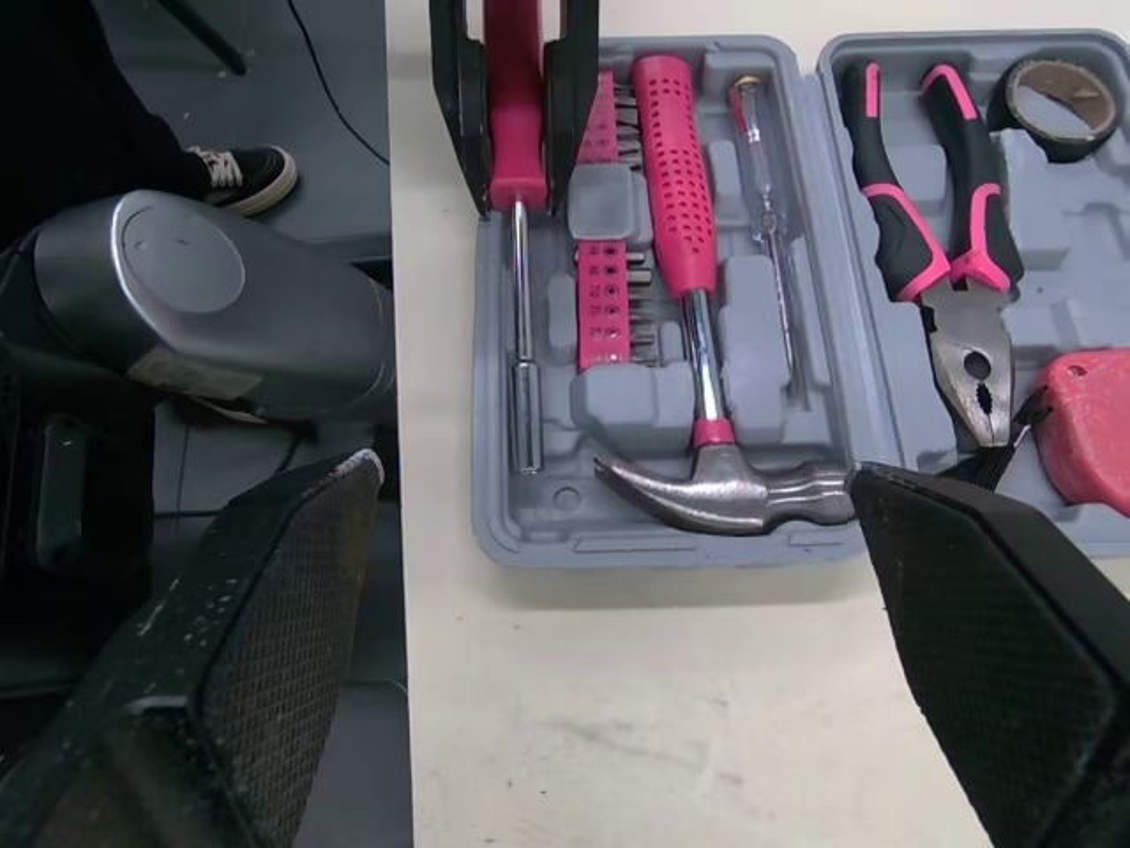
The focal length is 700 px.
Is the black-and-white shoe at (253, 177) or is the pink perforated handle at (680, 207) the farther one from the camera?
The black-and-white shoe.

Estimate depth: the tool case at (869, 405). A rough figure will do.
Approx. 21 cm.

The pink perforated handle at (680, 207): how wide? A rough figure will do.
Approx. 2 cm.

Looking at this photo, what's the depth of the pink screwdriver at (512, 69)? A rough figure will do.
Approx. 22 cm.

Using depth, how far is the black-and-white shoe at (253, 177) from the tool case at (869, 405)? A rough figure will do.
Approx. 108 cm.

